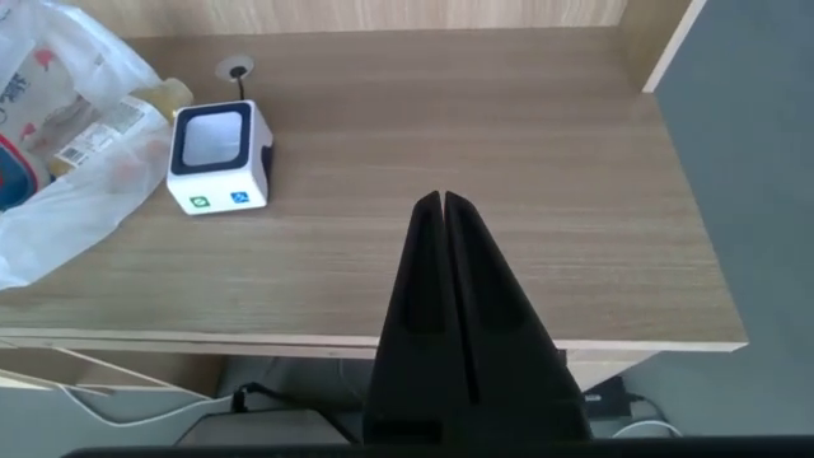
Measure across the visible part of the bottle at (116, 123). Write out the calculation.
Physical size ~ 16.3 cm
Opposite edges: (59, 152), (188, 89)
Apparent size = sqrt((188 - 59)**2 + (152 - 89)**2) = 144 px
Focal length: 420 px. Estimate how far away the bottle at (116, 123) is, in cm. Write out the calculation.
Distance = focal length * physical size / apparent size = 420 * 16.3 / 144 = 47.5 cm
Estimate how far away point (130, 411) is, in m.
1.07
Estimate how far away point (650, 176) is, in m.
0.49
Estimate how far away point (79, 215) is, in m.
0.44
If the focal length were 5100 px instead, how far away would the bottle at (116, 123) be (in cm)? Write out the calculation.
Distance = focal length * physical size / apparent size = 5100 * 16.3 / 144 = 577.3 cm
